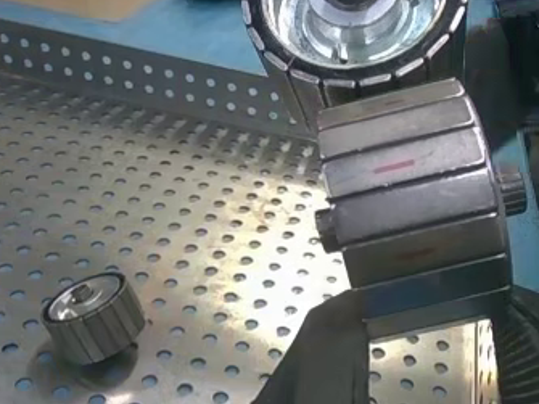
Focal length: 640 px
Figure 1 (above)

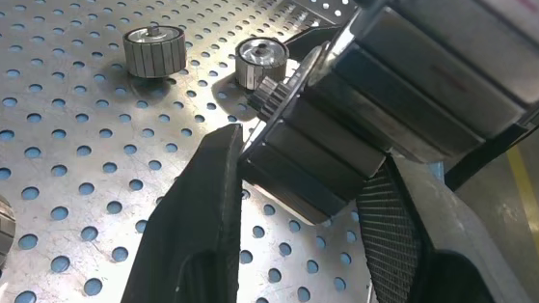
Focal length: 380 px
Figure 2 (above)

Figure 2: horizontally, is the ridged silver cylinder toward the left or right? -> left
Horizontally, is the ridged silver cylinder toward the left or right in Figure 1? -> left
